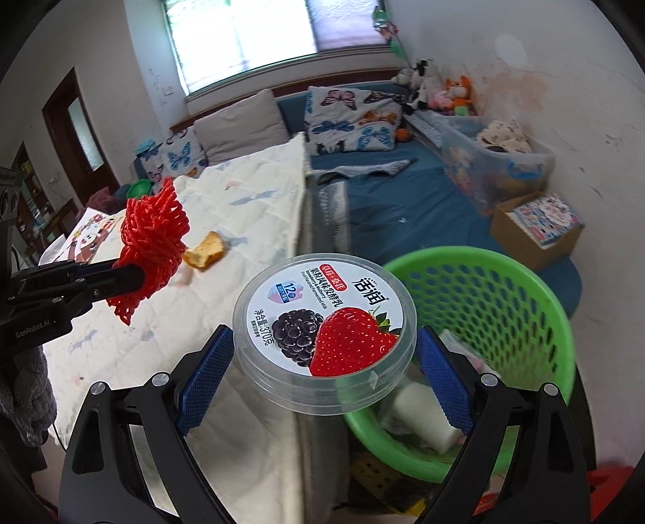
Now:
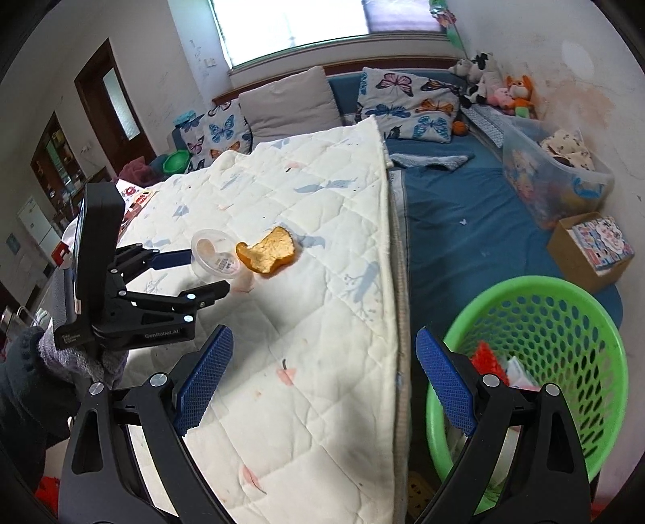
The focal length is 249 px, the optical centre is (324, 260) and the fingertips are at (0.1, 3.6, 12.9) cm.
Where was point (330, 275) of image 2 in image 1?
[248, 263]
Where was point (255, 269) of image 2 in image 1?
[193, 264]
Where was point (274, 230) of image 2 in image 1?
[208, 235]
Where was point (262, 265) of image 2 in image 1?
[199, 262]
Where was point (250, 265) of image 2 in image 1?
[189, 262]
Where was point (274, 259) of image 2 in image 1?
[208, 256]
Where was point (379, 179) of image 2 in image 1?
[298, 187]
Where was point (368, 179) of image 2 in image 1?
[288, 187]
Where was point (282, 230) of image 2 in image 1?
[214, 234]
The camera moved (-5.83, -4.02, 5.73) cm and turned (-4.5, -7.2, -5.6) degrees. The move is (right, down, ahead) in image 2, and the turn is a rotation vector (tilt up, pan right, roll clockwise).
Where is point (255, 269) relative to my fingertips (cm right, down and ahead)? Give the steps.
Match in image 1: (193, 264)
Lens distortion: noticeable, but triangulation still works here
Corrected for the turn = (193, 264) rotated by (4.5, 7.2, 5.6) degrees = (231, 234)
Shift in y = 234 − 269 = -35 px
Pixels from centre = 234 − 260 = -26 px
Depth = (focal length × move down − pixels from centre × move ahead) ÷ shift = (249 × (-4.02) − (-26) × 5.73) ÷ (-35) = (-1000.98 − (-148.98)) ÷ (-35) = -852 ÷ (-35) = 24.3 cm
Right of the camera ≈ -6.9 cm
Down from the camera ≈ 0.9 cm
Offset = (right, down, depth) − fingertips = (-6.9, 0.9, 24.3) − (0.1, 3.6, 12.9) = (-7.0, -2.7, 11.4) cm
Between the fingers? no
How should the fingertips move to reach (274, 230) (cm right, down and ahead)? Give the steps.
Match in image 1: (208, 235)
Lens distortion: too large to triangulate
Depth by eye ≈ 27.4 cm
Right of the camera = (x − centre x) × depth ÷ focal length = (274 − 324) × 27.4 ÷ 249 = -5.5 cm
Down from the camera = (y − centre y) × depth ÷ focal length = (230 − 260) × 27.4 ÷ 249 = -3.3 cm
Offset = (right, down, depth) − fingertips = (-5.5, -3.3, 27.4) − (0.1, 3.6, 12.9) = (-5.6, -6.9, 14.5) cm
Between the fingers? no
